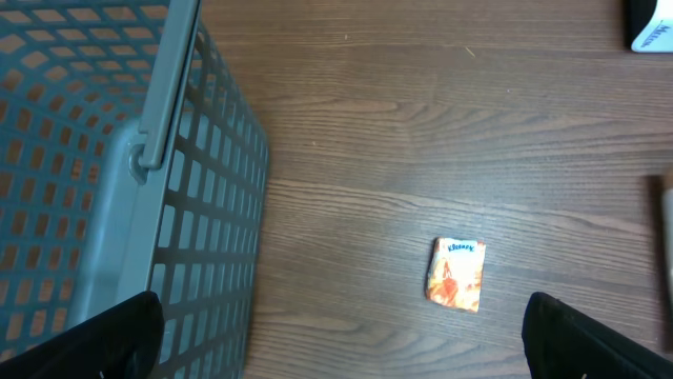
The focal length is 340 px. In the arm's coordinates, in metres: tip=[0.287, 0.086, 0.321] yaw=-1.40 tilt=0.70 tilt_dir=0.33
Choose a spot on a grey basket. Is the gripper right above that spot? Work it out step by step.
Grey basket: at (171, 237)
Going straight down, the gripper lands at: (374, 282)
Gap right in the picture ≈ -0.129 m
Gap up in the picture ≈ 0.033 m
Picture right, in the arm's axes = (cos(yaw), sin(yaw)) = (cos(-1.40), sin(-1.40)) = (0.170, -0.985)
Picture up, in the arm's axes = (-sin(yaw), cos(yaw)) = (0.985, 0.170)
Move = gap right × picture right + gap up × picture up = -0.129 × (0.170, -0.985) + 0.033 × (0.985, 0.170) = (0.011, 0.133) m
Goal = tip + move = (0.287, 0.086) + (0.011, 0.133) = (0.298, 0.219) m
Distance to move = √(0.011² + 0.133²) = 0.133 m
Lined up (within 0.02 m)? 0.133 ≥ 0.02, so no
